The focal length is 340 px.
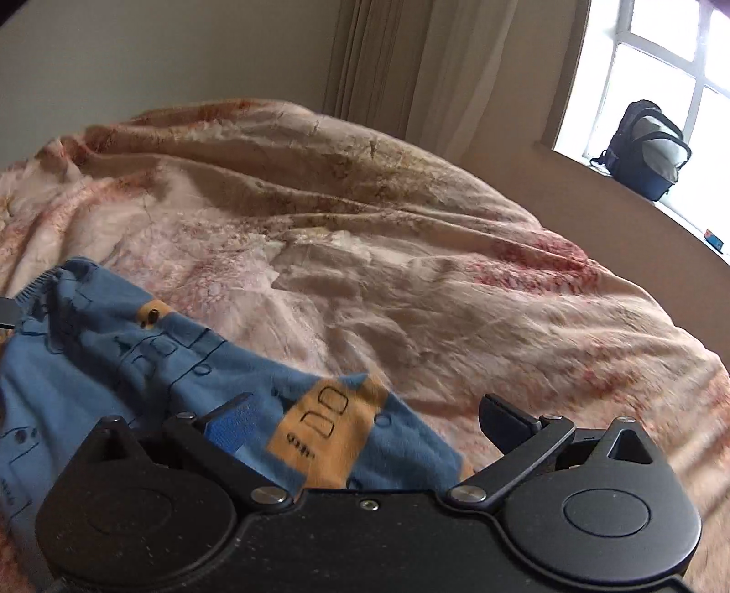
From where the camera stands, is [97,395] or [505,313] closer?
[97,395]

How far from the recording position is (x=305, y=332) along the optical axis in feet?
0.721

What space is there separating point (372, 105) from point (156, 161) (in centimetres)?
158.9

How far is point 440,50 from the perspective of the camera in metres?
1.265

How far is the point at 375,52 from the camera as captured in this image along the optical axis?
144.8 cm

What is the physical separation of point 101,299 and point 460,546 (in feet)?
0.730

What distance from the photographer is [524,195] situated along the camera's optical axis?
136.4 centimetres

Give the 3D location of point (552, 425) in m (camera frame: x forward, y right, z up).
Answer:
(0.083, 0.052, -0.031)

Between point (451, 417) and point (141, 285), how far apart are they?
0.230m

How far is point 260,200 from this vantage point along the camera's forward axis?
329 millimetres

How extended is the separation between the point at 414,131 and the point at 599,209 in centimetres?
98.2

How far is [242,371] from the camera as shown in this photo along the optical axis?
0.175m

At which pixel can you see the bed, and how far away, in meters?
(411, 283), 0.251 meters

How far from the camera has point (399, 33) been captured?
1.300 meters

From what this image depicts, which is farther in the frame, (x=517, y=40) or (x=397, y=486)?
(x=517, y=40)

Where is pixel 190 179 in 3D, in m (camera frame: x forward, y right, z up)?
(0.353, -0.219, 0.167)

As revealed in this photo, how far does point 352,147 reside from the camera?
1.184 feet

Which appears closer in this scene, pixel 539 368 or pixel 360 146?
pixel 539 368
